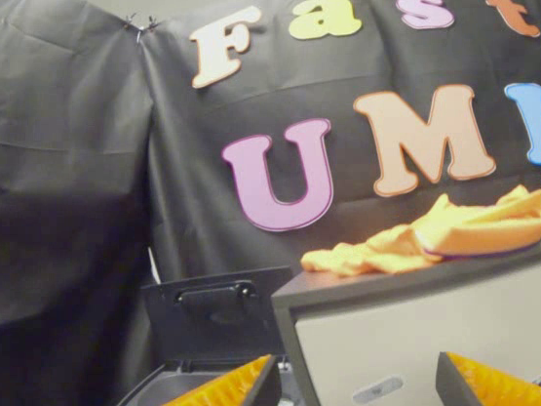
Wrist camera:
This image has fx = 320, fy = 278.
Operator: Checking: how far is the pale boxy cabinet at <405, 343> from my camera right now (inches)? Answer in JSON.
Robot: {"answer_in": 9.4}
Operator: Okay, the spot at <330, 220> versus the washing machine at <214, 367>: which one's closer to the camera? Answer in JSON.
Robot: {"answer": "washing machine at <214, 367>"}
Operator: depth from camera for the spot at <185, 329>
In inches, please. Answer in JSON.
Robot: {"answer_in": 23.5}
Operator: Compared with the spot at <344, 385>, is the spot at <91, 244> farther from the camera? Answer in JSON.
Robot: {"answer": true}
